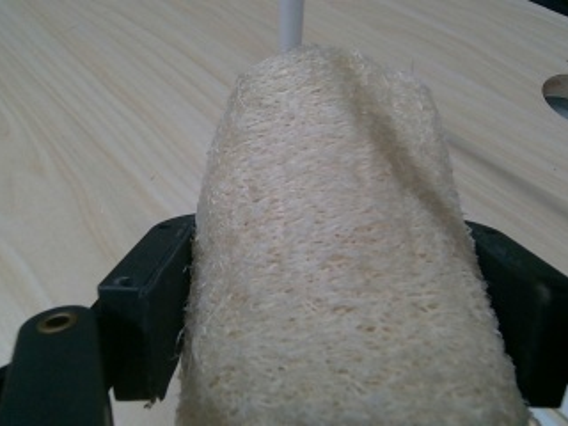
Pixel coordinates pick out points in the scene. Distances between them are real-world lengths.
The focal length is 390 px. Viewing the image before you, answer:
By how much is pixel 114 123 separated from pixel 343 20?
17.0 centimetres

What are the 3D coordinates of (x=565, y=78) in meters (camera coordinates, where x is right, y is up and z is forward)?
(0.179, 0.085, 0.244)

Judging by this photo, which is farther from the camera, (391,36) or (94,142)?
(391,36)

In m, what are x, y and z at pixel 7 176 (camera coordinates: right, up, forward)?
(-0.140, 0.018, 0.194)

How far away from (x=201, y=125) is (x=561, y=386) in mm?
192

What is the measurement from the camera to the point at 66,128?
0.695 feet

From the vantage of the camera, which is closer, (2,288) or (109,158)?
(2,288)

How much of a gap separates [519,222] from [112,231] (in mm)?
190

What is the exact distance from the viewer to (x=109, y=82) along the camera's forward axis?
0.233m

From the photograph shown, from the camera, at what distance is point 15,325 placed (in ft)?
0.503

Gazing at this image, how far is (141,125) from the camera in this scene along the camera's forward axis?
0.214 m

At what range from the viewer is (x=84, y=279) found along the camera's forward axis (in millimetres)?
164

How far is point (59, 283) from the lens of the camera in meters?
0.163

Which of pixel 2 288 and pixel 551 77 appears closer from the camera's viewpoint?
pixel 2 288

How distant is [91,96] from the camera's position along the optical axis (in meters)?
0.226

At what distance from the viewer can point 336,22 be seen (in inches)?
10.56

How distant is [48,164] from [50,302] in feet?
0.257

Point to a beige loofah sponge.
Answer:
(343, 267)
